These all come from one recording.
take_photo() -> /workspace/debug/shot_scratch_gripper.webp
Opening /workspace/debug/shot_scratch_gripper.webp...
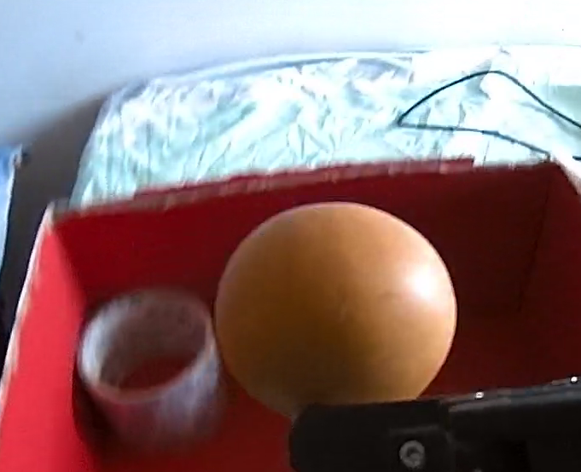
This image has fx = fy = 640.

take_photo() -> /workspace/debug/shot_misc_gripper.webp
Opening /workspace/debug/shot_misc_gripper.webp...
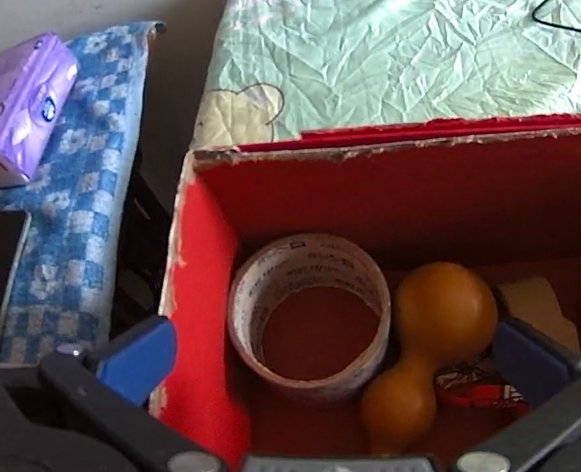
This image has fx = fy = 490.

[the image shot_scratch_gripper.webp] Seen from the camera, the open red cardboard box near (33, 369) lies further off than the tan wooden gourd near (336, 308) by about 15.7 cm.
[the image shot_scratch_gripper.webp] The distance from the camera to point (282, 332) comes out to 13.0 cm.
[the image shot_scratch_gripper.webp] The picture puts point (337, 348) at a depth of 12.7 cm.
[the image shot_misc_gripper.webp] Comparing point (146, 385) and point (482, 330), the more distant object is point (482, 330).
